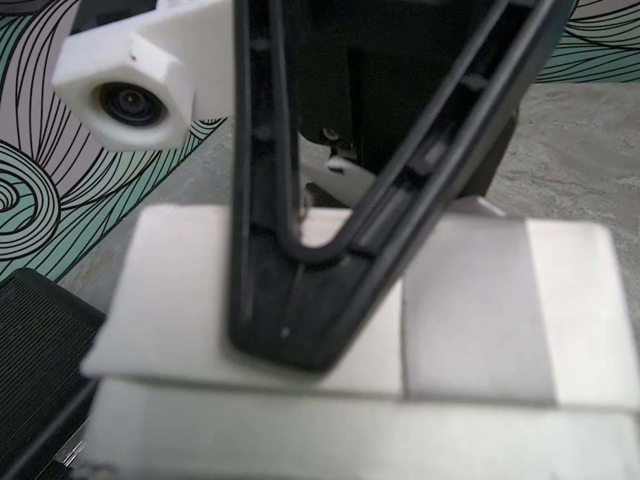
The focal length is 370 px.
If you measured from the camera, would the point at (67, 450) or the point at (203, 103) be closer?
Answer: The point at (203, 103)
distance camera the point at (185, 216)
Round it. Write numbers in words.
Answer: Six centimetres
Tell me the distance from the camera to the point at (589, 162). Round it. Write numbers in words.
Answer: Thirty-seven centimetres
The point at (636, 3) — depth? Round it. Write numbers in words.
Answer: Forty-three centimetres
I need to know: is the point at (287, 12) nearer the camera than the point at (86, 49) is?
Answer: Yes
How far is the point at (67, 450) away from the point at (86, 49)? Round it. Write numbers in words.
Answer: Twenty-eight centimetres
